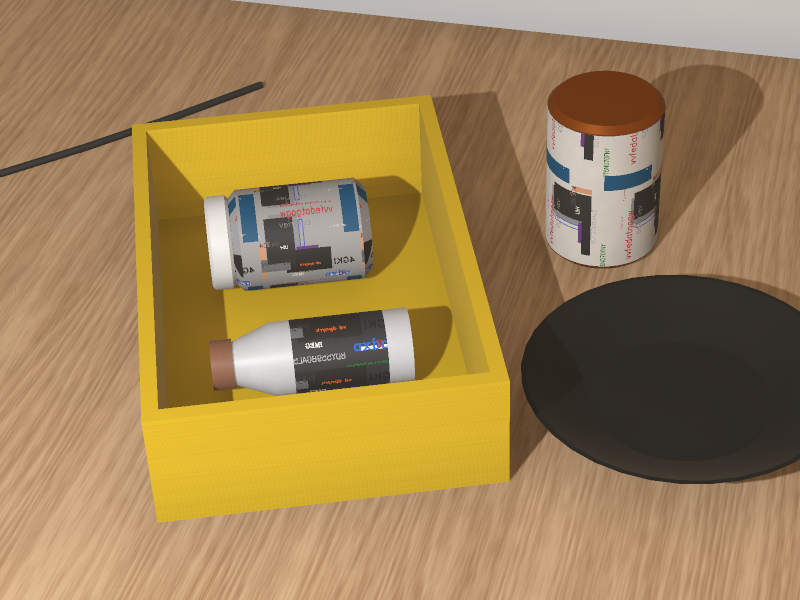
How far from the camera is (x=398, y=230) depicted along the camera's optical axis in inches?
49.06

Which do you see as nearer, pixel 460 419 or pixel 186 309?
pixel 460 419

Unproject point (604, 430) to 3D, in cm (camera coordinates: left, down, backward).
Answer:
(-11.9, 7.6, -108.0)

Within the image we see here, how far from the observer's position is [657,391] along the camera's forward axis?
3.627 ft

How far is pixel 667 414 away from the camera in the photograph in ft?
3.573

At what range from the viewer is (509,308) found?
1180mm

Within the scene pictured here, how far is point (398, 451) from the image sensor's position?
103.0 cm

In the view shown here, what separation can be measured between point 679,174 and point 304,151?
0.263m

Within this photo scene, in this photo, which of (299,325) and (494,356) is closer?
(494,356)

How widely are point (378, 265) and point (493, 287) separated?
0.256 feet

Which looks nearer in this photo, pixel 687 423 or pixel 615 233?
pixel 687 423

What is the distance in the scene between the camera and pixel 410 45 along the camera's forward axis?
1.445 m

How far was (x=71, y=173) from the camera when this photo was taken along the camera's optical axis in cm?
132.0

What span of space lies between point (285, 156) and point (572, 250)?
0.205 metres

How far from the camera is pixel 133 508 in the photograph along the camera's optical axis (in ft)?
3.439

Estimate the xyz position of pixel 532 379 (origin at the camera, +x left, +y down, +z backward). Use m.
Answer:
(-0.078, 0.047, -1.090)

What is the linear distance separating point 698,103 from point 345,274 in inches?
13.38
